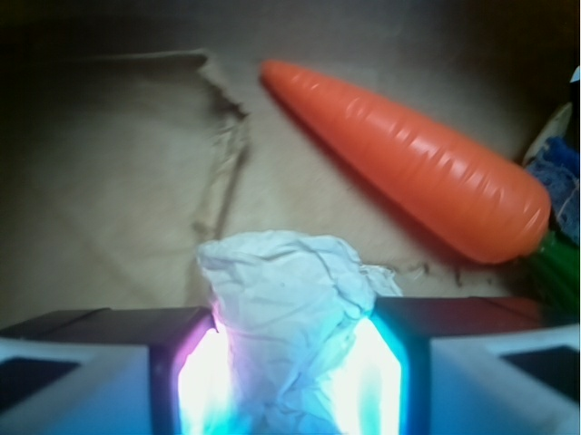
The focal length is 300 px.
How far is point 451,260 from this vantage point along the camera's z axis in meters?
0.09

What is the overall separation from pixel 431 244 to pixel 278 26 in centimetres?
8.5

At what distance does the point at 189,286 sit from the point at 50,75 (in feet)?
0.24

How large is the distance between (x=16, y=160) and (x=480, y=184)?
125 millimetres

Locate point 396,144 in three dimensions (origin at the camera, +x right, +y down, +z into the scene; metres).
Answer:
(0.033, -0.022, 0.082)

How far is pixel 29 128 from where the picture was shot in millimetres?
79

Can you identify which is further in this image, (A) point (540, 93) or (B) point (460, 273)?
(A) point (540, 93)

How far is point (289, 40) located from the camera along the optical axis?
9.7 cm

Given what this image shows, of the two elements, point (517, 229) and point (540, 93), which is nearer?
point (517, 229)

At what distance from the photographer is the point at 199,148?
8.3cm

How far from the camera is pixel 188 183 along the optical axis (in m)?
0.08

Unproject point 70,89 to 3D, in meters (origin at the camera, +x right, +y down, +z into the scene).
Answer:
(-0.059, -0.038, 0.081)

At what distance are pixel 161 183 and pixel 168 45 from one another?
4.6cm

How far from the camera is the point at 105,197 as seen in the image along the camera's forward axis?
0.08 m

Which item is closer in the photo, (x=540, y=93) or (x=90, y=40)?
(x=90, y=40)

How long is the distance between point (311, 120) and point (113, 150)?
0.190 ft

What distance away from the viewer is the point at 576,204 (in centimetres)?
7.3

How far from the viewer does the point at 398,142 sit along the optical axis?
0.270ft

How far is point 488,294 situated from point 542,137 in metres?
0.05

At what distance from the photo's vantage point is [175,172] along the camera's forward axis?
8.1 centimetres

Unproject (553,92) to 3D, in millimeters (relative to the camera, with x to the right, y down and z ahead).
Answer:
(115, -54, 110)
